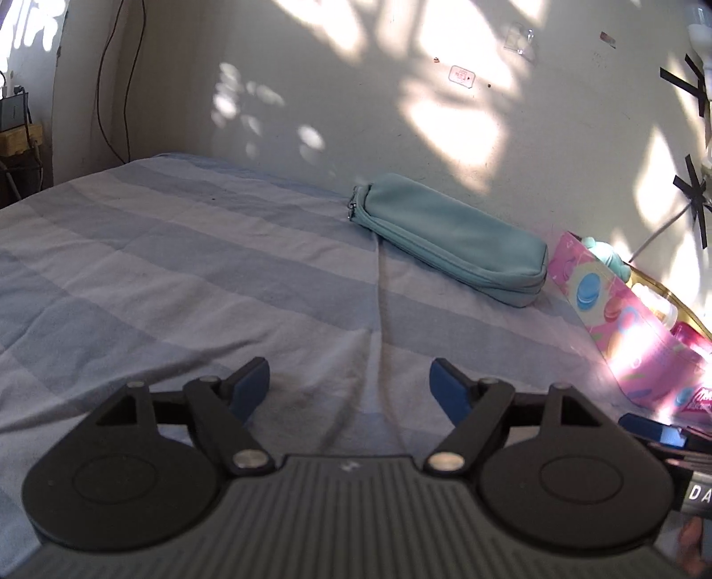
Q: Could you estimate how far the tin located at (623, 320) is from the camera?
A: About 24.3 centimeters.
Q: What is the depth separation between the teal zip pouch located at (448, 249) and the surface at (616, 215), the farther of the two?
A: The surface at (616, 215) is farther by 8.2 centimeters.
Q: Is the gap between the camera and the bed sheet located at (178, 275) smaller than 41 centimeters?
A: Yep
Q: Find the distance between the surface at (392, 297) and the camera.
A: Estimated at 25.0 centimeters.
